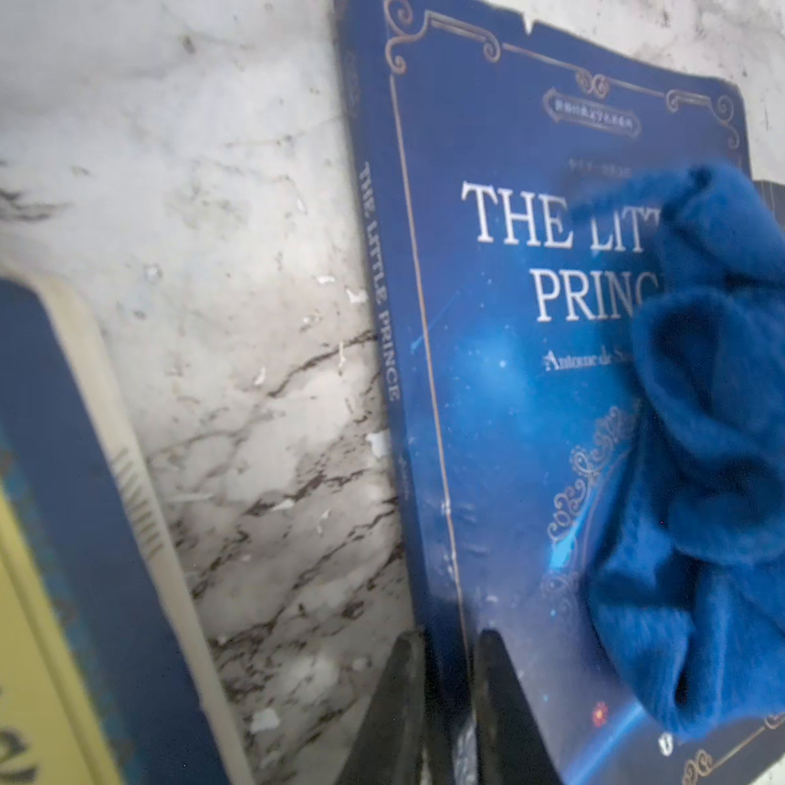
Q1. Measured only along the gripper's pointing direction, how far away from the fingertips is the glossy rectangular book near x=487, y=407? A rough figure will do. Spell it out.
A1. three centimetres

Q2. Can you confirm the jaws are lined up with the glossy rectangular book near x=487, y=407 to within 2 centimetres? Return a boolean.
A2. false

